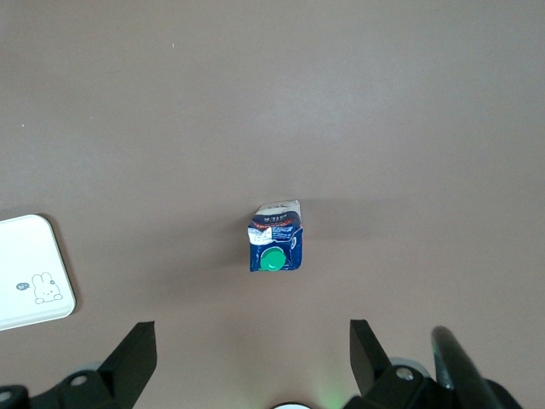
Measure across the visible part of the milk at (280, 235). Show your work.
Actual span ≈ 7.8 cm
Endpoints: (248, 238), (302, 234)
Span in pixels = √((302 - 248)² + (238 - 234)²) = 54 px
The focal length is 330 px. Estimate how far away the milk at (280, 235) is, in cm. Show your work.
Depth = focal length · actual span / span in pixels = 330 · 7.8 / 54 = 47.7 cm
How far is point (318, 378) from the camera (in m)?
0.70
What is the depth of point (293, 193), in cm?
62.8
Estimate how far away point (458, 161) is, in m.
0.61
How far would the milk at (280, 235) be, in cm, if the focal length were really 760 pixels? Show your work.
Depth = focal length · actual span / span in pixels = 760 · 7.8 / 54 = 109.8 cm
